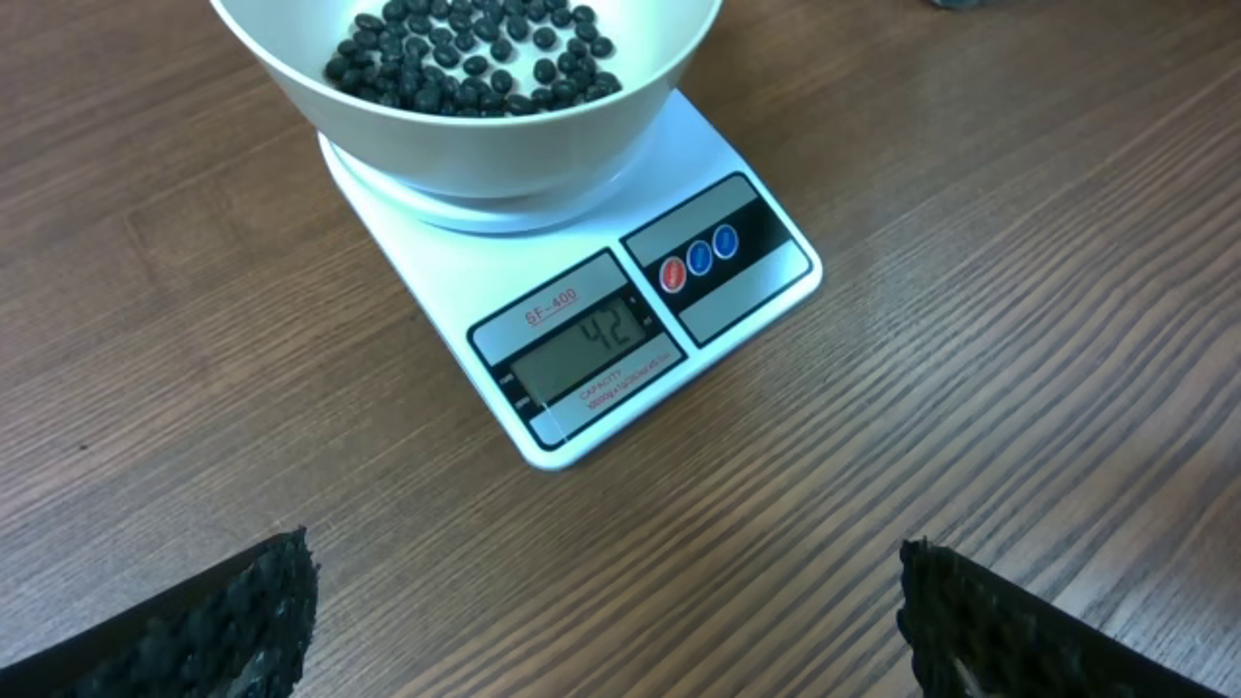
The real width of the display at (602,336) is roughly 0.020 meters.
